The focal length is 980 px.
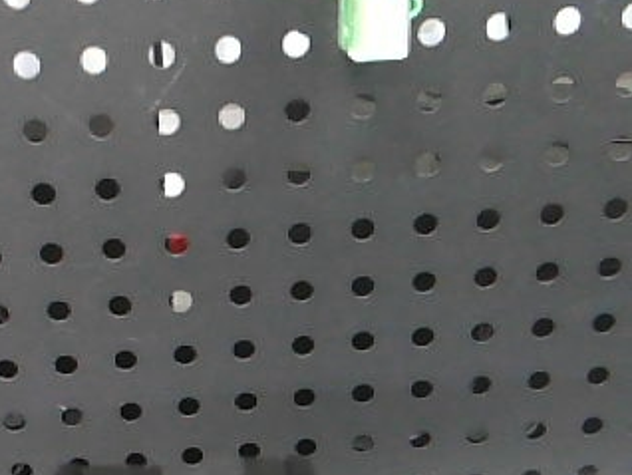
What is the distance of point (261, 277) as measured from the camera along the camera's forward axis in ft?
0.851

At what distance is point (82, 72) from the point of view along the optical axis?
0.760ft

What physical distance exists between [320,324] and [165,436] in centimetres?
5.4

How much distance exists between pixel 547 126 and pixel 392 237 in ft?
0.154

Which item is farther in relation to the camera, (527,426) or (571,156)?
(527,426)

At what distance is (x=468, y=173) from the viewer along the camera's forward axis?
0.260 meters

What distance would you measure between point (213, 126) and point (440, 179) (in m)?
0.061

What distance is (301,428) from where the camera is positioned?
0.277 metres

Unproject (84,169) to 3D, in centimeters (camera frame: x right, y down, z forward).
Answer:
(-5.8, -1.7, 24.0)

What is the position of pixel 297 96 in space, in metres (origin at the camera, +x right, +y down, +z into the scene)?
(-0.005, -0.035, 0.243)

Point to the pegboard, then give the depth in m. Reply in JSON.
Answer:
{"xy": [221, 305], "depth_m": 0.260}

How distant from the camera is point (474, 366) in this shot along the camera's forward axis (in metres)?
0.279

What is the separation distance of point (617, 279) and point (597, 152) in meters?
0.036

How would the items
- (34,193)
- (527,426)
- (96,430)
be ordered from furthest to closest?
1. (527,426)
2. (96,430)
3. (34,193)

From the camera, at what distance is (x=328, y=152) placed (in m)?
0.252

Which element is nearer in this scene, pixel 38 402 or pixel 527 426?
pixel 38 402

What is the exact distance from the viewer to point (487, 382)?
0.284 m

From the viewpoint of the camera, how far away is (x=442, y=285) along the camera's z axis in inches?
10.61
